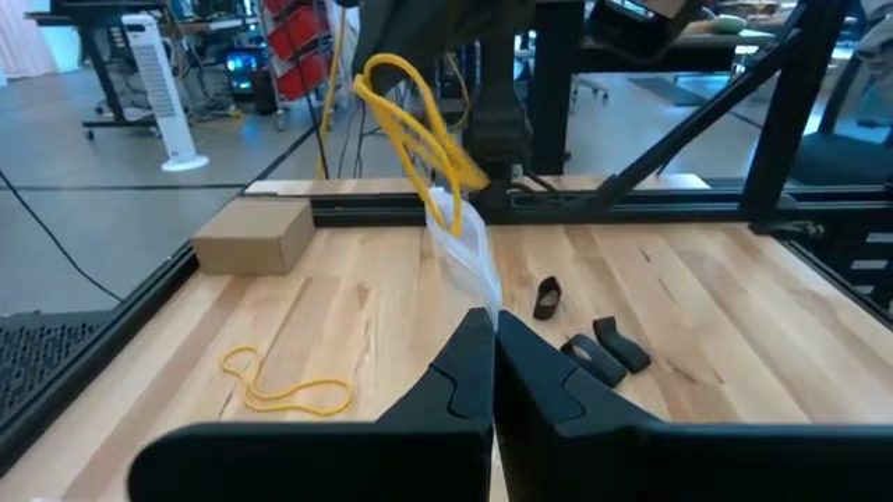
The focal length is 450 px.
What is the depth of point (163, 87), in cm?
294.1
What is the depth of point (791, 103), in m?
0.54
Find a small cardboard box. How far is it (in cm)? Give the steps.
Position in the image: (253, 241)
Edge pixels: (194, 235), (311, 239)
Size in pixels = √((311 - 194)² + (239 - 235)²) = 117 px
Physical size ≈ 13.3 cm
Depth = focal length · physical size / size in pixels = 450 · 13.3 / 117 = 51.2 cm
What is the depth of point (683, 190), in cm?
66.8
